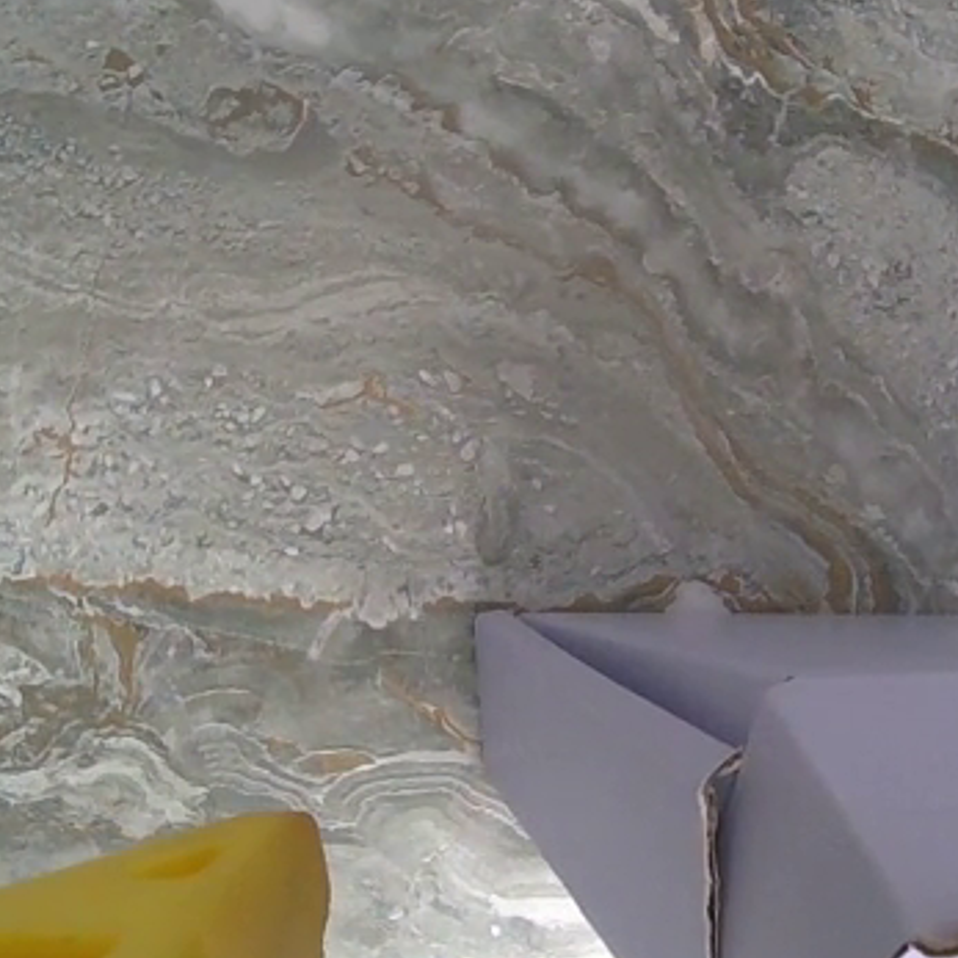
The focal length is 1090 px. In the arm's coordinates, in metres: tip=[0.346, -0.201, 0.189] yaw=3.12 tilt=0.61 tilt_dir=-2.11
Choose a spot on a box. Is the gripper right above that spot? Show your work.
Box: pixel (768, 802)
Where the gripper would land: (419, 664)
Offset right in the picture ~ 0.023 m
Offset up in the picture ~ -0.002 m
Picture right, in the arm's axes = (cos(yaw), sin(yaw)) = (cos(3.12), sin(3.12)) = (-1.000, 0.022)
Picture up, in the arm's axes = (-sin(yaw), cos(yaw)) = (-0.022, -1.000)
Move = offset right * picture right + offset up * picture up = 0.023 * (-1.000, 0.022) + (-0.002) * (-0.022, -1.000) = (-0.023, 0.003) m
Goal = tip + move = (0.346, -0.201) + (-0.023, 0.003) = (0.323, -0.198) m
Length of the move = sqrt((-0.023)**2 + 0.003**2) = 0.023 m
Lined up (within 0.02 m)? 0.023 >= 0.02, so no
